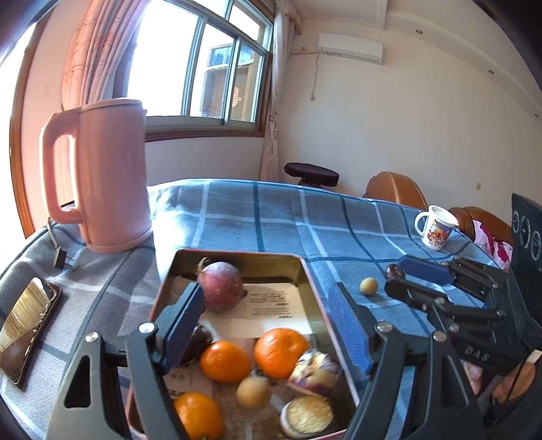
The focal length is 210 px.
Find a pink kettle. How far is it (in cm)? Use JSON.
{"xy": [108, 176], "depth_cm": 22.4}
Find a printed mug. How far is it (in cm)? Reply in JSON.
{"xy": [437, 230], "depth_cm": 40.1}
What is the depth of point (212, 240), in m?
0.33
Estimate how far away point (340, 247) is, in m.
0.36
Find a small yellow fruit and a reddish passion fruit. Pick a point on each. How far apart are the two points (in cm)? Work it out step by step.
Small yellow fruit: pixel (368, 286), depth ≈ 25.4 cm
Reddish passion fruit: pixel (222, 286), depth ≈ 18.9 cm
Offset in the image plane ≈ 18.5 cm
Depth offset = 25.4 - 18.9 = 6.5 cm
Straight-line distance = sqrt(offset in the image plane^2 + depth offset^2) = sqrt(18.5^2 + 6.5^2) = 19.6 cm
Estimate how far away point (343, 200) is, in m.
0.47
